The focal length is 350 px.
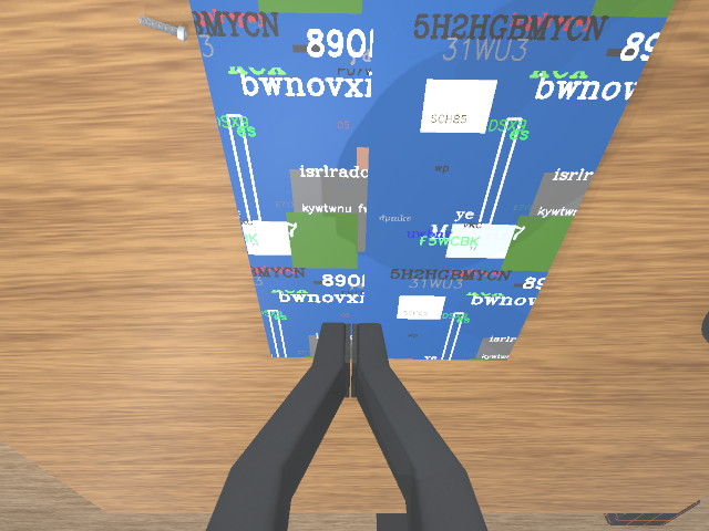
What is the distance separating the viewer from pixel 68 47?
0.140 m

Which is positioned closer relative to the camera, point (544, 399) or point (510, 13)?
point (510, 13)

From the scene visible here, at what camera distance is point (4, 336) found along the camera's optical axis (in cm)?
25.5

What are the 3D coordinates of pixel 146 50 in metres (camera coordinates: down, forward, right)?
(-0.087, 0.140, -0.083)

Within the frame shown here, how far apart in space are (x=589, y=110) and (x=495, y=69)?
4.5cm

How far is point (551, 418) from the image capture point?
0.319 m

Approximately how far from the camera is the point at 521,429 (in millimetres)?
333

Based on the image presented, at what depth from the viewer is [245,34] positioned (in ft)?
0.421

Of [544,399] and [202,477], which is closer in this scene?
[544,399]

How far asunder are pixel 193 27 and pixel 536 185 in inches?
6.33

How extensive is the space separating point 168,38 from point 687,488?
65.8 centimetres

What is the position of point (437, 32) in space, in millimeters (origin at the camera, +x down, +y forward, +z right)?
(-85, 127, 30)

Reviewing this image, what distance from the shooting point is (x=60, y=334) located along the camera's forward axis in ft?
0.828

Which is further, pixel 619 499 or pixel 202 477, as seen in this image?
pixel 619 499

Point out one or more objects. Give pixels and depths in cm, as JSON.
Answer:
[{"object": "bolt", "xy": [165, 28], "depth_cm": 13.2}, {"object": "book", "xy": [414, 155], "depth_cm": 15.6}]

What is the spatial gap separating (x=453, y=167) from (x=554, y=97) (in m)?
0.046

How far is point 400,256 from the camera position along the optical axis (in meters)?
0.192

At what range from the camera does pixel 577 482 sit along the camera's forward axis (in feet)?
1.353
